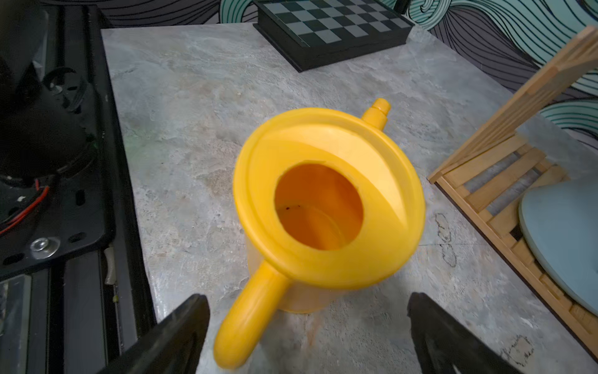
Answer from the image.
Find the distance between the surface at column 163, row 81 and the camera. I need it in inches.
10.8 inches
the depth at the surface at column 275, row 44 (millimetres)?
361 millimetres
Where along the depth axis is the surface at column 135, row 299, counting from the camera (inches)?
6.1 inches
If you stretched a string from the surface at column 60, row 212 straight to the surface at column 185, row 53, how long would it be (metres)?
0.250 metres
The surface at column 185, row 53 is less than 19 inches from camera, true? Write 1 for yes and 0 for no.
1
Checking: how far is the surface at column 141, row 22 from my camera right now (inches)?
14.9 inches
